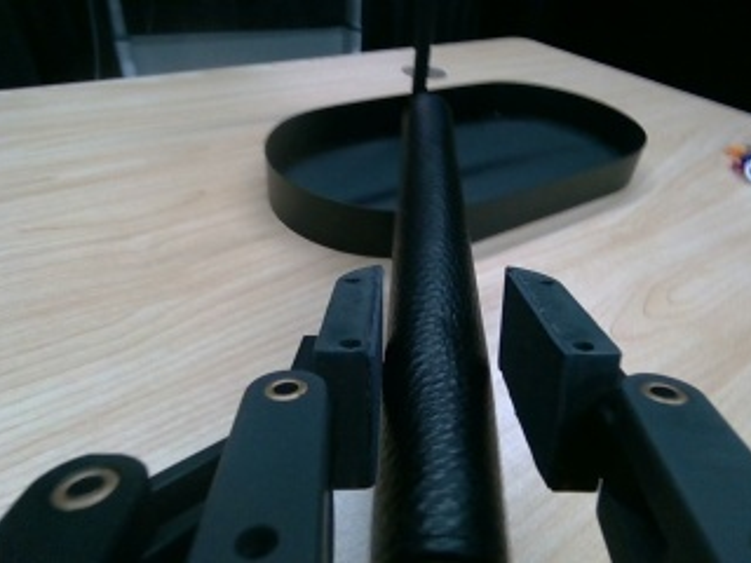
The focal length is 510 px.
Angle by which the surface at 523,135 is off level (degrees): 2
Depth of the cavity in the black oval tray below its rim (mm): 28
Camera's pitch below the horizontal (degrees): 38
